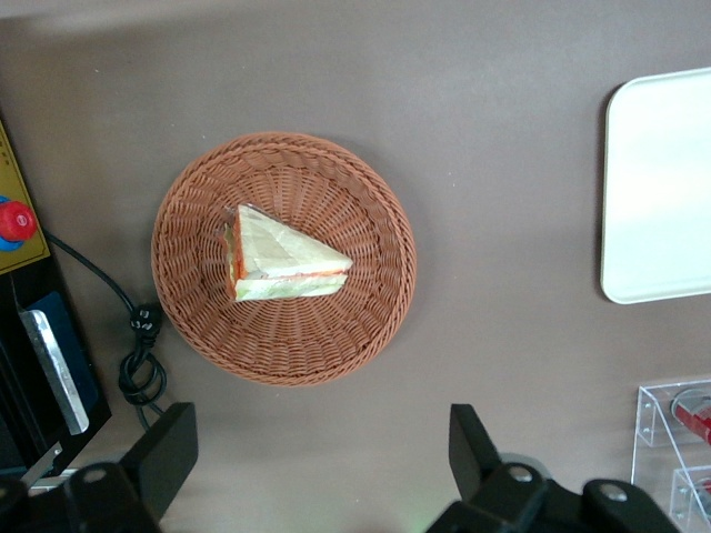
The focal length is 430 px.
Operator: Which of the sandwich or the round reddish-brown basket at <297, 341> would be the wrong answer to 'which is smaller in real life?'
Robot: the round reddish-brown basket
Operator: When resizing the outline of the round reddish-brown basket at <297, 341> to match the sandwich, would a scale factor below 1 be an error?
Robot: no
